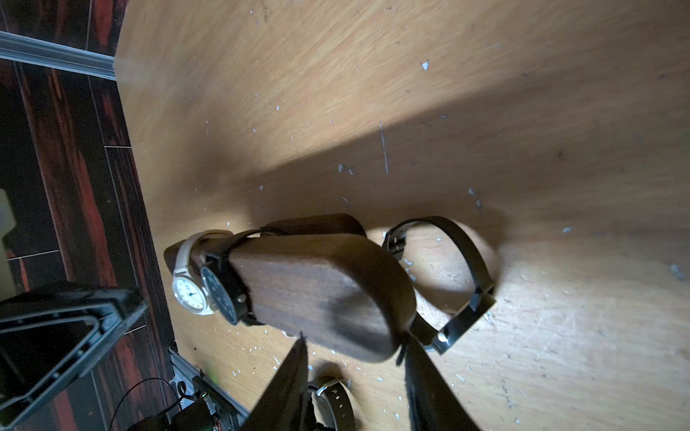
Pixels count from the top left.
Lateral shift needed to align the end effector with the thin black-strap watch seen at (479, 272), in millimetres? Right by 62 mm
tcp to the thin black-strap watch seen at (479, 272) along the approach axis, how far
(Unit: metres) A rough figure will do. Roughly 0.03 m
